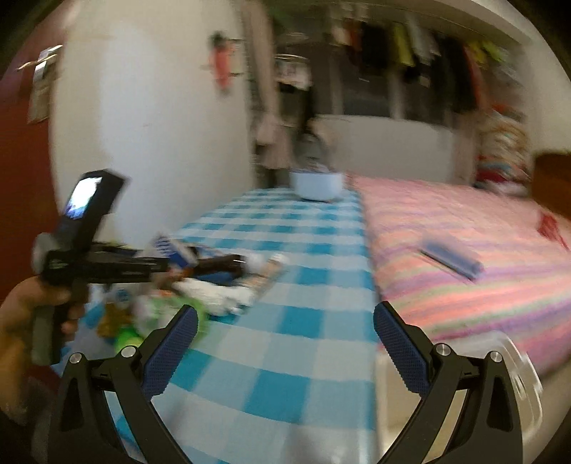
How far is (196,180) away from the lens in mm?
1034

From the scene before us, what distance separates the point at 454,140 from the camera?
200.7 cm

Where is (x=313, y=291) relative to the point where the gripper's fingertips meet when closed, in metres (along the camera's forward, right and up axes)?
(0.203, 0.042, -0.039)

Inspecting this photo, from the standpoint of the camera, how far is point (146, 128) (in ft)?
2.13

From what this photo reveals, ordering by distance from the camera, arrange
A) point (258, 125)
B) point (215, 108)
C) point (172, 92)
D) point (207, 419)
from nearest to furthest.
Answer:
point (207, 419) → point (172, 92) → point (215, 108) → point (258, 125)

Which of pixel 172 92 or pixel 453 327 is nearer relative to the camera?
pixel 453 327

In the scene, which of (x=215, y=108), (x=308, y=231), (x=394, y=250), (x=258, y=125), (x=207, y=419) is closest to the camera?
(x=207, y=419)

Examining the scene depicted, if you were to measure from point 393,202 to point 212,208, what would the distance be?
95.4 cm

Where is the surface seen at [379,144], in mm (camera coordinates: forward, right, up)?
(2358, 1177, 1229)

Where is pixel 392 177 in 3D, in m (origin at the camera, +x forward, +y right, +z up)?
(2.470, 1.361, 0.837)

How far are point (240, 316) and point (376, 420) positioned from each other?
0.22 metres

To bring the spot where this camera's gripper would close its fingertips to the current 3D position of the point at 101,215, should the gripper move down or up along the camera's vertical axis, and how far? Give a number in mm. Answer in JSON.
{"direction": "up", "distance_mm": 62}

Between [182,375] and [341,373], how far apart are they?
0.565ft

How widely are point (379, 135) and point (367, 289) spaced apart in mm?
2650

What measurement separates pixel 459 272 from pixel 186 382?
46.2 cm

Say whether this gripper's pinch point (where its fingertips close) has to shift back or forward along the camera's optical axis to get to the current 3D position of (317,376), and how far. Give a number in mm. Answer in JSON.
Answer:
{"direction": "forward", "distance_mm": 64}

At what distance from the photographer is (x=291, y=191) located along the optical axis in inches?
43.03

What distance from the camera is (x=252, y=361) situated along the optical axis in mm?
216

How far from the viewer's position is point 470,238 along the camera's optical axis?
1.438ft

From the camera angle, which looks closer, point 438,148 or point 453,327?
point 453,327

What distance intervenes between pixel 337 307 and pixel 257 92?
1857mm

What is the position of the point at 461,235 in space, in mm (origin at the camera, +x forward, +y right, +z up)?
(459, 486, 20)

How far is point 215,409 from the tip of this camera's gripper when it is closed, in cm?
14.3

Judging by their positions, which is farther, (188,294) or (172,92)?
(172,92)

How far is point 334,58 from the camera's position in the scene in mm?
2000

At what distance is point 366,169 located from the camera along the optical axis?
2518 mm

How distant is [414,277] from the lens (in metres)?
0.34
